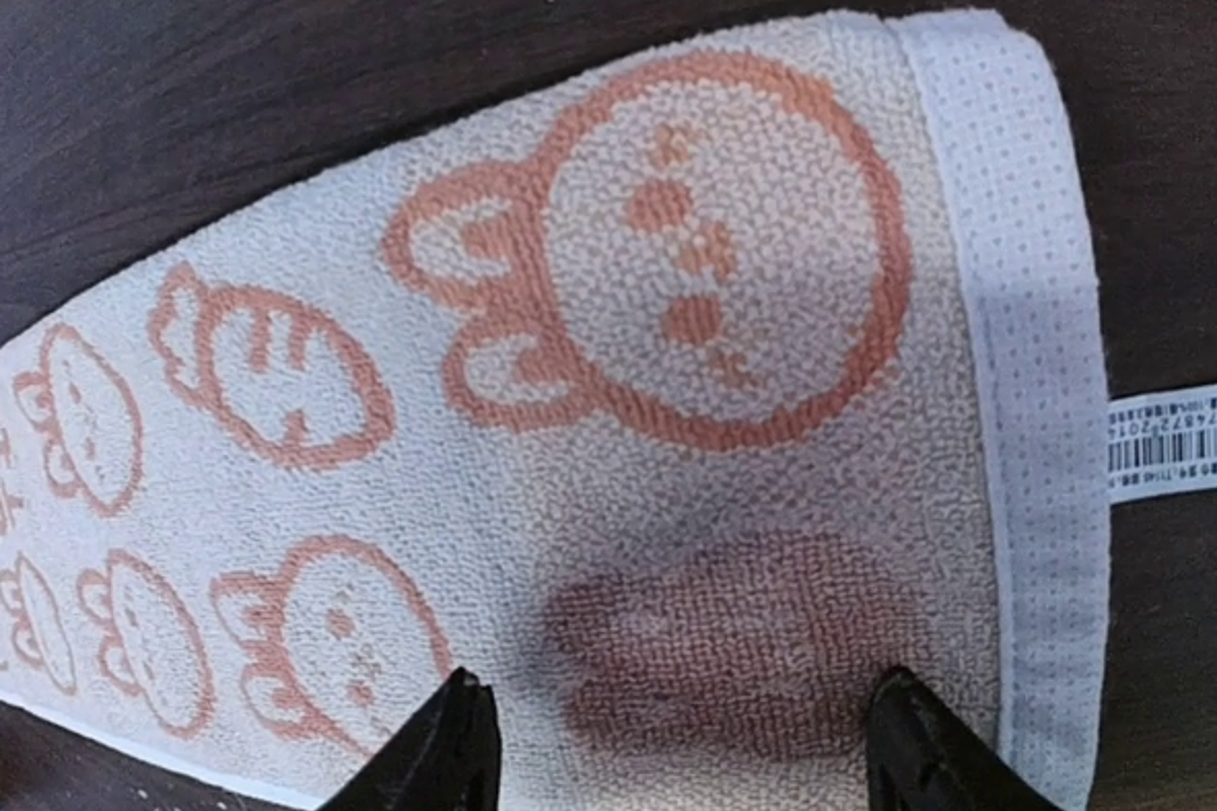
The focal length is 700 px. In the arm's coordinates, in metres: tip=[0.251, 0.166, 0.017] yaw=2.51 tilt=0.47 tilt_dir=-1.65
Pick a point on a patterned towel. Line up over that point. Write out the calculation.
Patterned towel: pixel (662, 396)
Where the gripper would land: (687, 695)
Offset right in the image ~ -0.002 m
Offset up in the image ~ 0.047 m
Image right, in the arm's axes = (cos(yaw), sin(yaw)) = (cos(2.51), sin(2.51)) = (-0.807, 0.590)
Image up, in the arm's axes = (-sin(yaw), cos(yaw)) = (-0.590, -0.807)
Move = offset right * image right + offset up * image up = -0.002 * (-0.807, 0.590) + 0.047 * (-0.590, -0.807) = (-0.026, -0.039) m
Goal = tip + move = (0.251, 0.166) + (-0.026, -0.039) = (0.225, 0.127) m
Length of the move = sqrt((-0.026)**2 + (-0.039)**2) = 0.047 m
Already lined up (within 0.02 m)? 0.047 >= 0.02, so no
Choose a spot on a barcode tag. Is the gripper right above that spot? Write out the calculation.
Barcode tag: pixel (1197, 437)
Where the gripper would land: (687, 695)
Offset right in the image ~ 0.077 m
Offset up in the image ~ 0.039 m
Image right, in the arm's axes = (cos(yaw), sin(yaw)) = (cos(2.51), sin(2.51)) = (-0.807, 0.590)
Image up, in the arm's axes = (-sin(yaw), cos(yaw)) = (-0.590, -0.807)
Move = offset right * image right + offset up * image up = 0.077 * (-0.807, 0.590) + 0.039 * (-0.590, -0.807) = (-0.085, 0.014) m
Goal = tip + move = (0.251, 0.166) + (-0.085, 0.014) = (0.166, 0.180) m
Length of the move = sqrt((-0.085)**2 + 0.014**2) = 0.086 m
Lined up (within 0.02 m)? 0.086 >= 0.02, so no
